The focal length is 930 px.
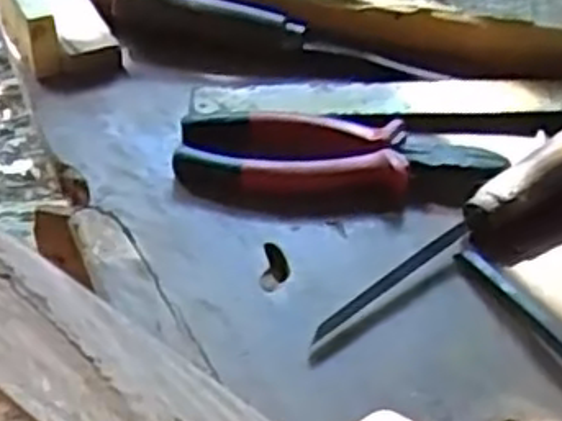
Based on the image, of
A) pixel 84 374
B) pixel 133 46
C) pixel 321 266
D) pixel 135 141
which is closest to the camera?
pixel 84 374

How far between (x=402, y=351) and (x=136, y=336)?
124 mm

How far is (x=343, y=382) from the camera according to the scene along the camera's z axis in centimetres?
43.1

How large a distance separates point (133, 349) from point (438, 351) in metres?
0.142

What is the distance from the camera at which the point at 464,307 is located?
464 millimetres

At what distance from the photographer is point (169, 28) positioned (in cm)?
62.9

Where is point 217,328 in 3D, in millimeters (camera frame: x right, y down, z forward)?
(-31, 57, 455)

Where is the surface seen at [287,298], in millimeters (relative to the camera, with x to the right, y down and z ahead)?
(3, 44, 469)

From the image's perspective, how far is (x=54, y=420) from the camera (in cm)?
40.4

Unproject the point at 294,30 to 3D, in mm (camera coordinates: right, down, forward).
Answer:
(9, -121, 619)

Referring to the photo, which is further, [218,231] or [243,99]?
[243,99]

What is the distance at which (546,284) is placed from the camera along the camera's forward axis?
476mm

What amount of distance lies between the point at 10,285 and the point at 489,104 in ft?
1.008

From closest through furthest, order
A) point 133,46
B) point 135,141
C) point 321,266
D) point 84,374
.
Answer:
1. point 84,374
2. point 321,266
3. point 135,141
4. point 133,46

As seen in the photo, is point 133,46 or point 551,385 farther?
point 133,46

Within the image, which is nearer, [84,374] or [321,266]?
[84,374]

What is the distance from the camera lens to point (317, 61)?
2.011 feet

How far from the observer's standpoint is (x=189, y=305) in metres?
0.467

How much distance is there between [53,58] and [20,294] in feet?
0.669

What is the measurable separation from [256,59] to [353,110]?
7.8 cm

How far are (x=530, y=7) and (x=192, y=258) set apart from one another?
0.963 ft

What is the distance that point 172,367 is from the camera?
0.424 metres

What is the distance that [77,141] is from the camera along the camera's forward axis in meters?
0.570
